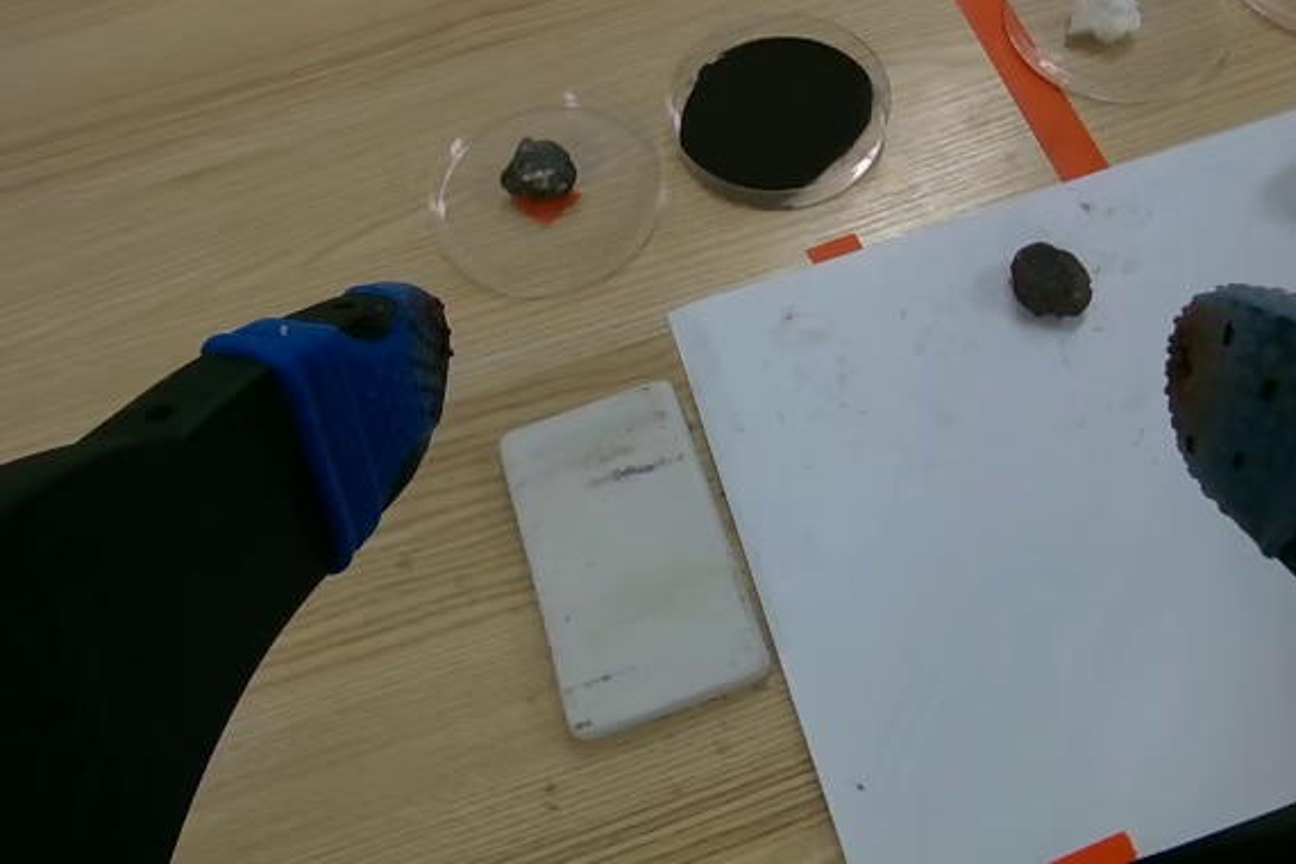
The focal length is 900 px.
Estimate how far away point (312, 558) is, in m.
0.090
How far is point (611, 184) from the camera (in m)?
0.359
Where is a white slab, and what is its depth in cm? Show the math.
Pixel: (632, 552)
Edges: (570, 412), (678, 708)
Span in the image = √((678 − 570)² + (708 − 412)²) = 315 px
Physical span ≈ 10.2 cm
Distance from the camera = focal length × physical span / span in the image = 900 × 10.2 / 315 = 29.1 cm
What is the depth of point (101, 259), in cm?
36.5
